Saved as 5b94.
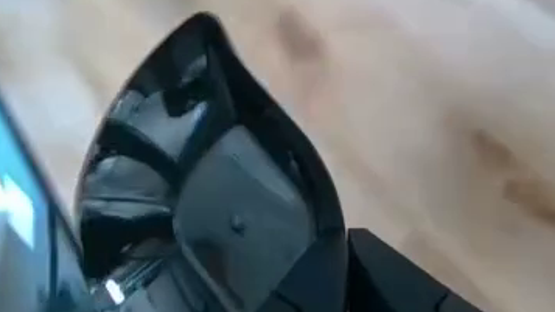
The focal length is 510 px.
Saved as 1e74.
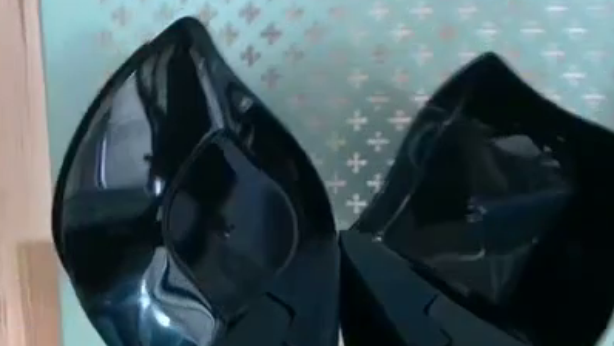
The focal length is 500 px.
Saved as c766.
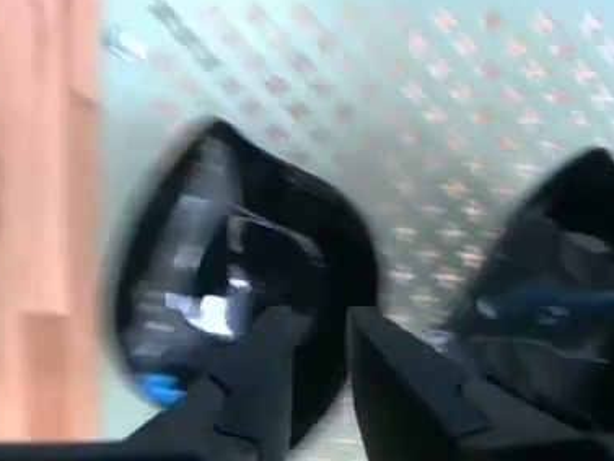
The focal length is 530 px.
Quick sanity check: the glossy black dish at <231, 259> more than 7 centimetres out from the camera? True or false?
True.

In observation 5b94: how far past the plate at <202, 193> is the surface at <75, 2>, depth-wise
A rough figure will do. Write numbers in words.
Twenty-five centimetres.

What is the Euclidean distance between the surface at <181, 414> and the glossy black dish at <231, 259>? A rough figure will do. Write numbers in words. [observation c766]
Ten centimetres.

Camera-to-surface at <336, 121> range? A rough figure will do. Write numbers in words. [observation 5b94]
Twenty-two centimetres.

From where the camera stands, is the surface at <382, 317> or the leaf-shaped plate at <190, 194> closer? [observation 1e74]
The surface at <382, 317>.

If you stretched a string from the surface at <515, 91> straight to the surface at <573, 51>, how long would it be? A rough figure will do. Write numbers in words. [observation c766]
Two centimetres.

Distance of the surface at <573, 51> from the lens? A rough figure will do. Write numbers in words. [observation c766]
Eighteen centimetres.

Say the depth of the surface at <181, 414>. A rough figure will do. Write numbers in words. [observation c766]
Six centimetres.

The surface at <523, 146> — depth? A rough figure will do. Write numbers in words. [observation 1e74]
Sixteen centimetres.

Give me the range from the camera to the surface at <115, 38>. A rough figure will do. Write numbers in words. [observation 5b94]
Thirty-five centimetres.

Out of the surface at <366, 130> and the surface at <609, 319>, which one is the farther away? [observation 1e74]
The surface at <366, 130>.

